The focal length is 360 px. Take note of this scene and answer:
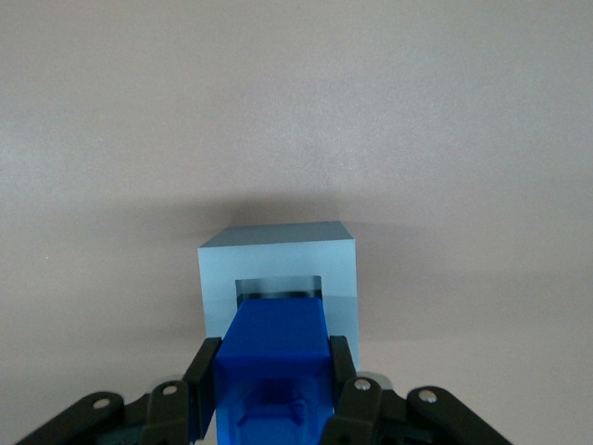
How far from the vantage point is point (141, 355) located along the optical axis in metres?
0.30

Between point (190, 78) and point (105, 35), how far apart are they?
2.72 inches

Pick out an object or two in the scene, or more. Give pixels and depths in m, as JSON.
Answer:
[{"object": "small bright-blue plastic block", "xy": [275, 358], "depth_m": 0.135}, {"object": "gray cube", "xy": [278, 264], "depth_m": 0.207}]

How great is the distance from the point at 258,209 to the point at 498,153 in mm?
191

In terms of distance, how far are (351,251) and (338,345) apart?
0.08 meters

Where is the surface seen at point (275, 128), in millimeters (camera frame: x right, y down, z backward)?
(-19, -72, -271)

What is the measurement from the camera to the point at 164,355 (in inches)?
11.72

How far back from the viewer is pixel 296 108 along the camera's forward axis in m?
0.27

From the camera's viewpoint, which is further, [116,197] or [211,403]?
[116,197]

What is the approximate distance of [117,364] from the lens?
0.980 ft

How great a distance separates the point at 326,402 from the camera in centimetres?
13.3

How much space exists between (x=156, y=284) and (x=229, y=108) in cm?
15.2

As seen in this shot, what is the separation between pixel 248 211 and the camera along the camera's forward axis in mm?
281

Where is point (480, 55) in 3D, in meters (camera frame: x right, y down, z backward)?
(0.134, -0.125, -0.264)

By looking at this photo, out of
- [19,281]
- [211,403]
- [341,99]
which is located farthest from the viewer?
[19,281]

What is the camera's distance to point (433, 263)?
286 millimetres

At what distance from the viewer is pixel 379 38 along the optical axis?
26.2cm
